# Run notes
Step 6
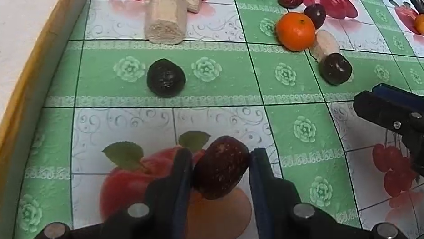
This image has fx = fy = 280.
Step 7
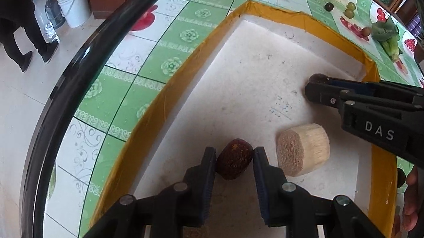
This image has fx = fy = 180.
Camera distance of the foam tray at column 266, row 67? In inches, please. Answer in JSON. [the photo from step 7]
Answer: {"answer_in": 7.1}
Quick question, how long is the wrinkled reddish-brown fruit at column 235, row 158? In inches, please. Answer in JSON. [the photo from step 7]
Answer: {"answer_in": 1.2}
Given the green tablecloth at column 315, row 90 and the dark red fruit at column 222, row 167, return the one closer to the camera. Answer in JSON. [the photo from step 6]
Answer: {"answer": "dark red fruit"}
